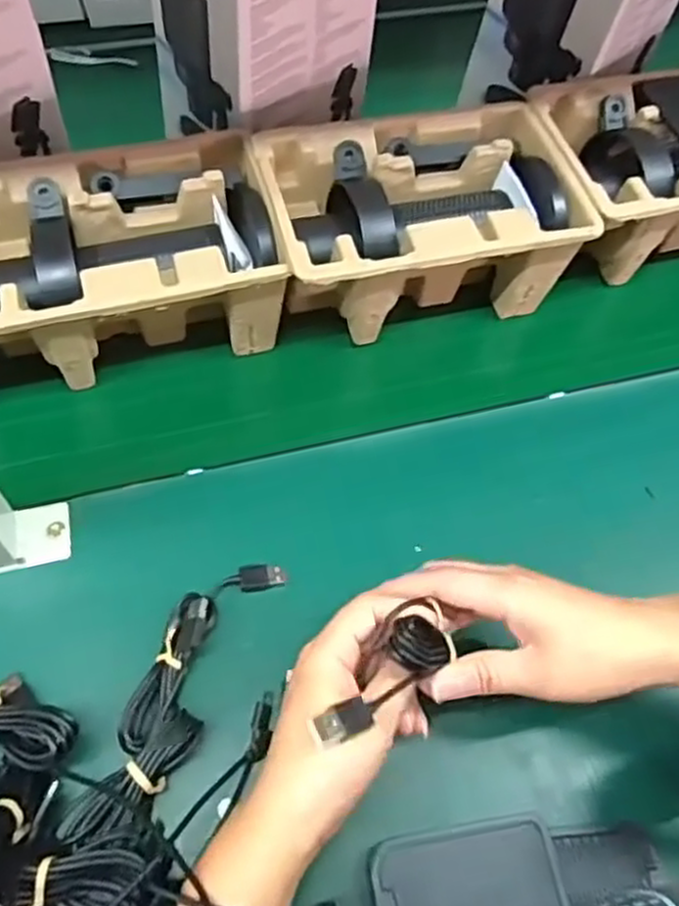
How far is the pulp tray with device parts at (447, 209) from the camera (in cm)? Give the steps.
Edge pixels: (281, 244), (587, 189)
Real size ≈ 24.2 cm
Size in pixels = √((587 - 281)² + (244 - 189)²) = 311 px
Focal length ≈ 740 px
Distance from the camera = focal length · real size / size in pixels = 740 · 24.2 / 311 = 57.6 cm
